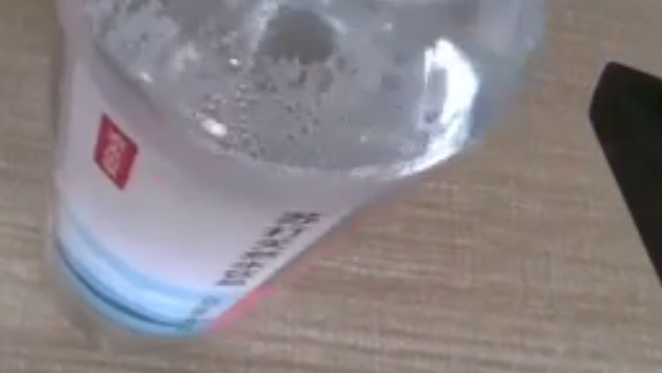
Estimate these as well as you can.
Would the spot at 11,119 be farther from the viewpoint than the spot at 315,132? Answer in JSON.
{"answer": true}
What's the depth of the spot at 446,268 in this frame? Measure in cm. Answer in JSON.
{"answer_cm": 26.8}
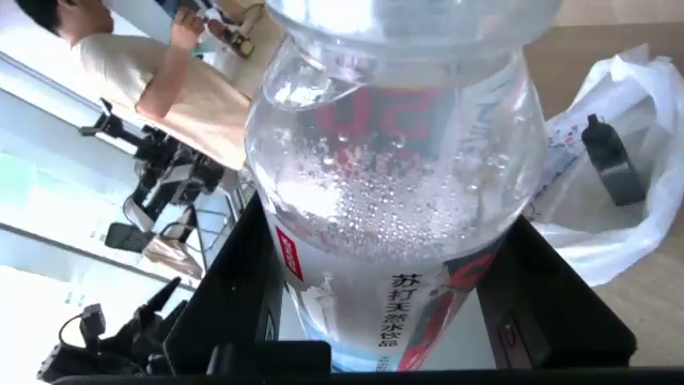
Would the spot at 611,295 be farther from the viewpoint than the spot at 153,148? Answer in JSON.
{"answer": false}
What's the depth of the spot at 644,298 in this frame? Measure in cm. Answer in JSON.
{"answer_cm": 36.9}
